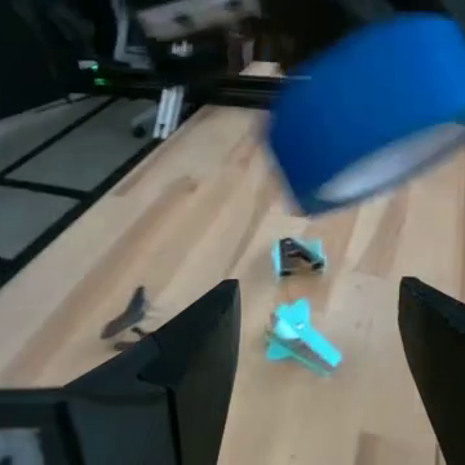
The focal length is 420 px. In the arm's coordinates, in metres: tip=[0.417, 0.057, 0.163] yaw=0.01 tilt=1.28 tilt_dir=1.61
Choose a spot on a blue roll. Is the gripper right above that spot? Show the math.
Blue roll: pixel (388, 109)
Spot straight below the gripper: below the picture
Gap right in the picture ≈ 0.016 m
Gap up in the picture ≈ 0.020 m
Picture right, in the arm's axes = (cos(yaw), sin(yaw)) = (cos(0.01), sin(0.01)) = (1.000, 0.010)
Picture up, in the arm's axes = (-sin(yaw), cos(yaw)) = (-0.010, 1.000)
Move = gap right * picture right + gap up * picture up = 0.016 * (1.000, 0.010) + 0.020 * (-0.010, 1.000) = (0.016, 0.020) m
Goal = tip + move = (0.417, 0.057) + (0.016, 0.020) = (0.433, 0.077) m
Length of the move = sqrt(0.016^2 + 0.020^2) = 0.026 m
Lined up (within 0.02 m)? 0.026 >= 0.02, so no
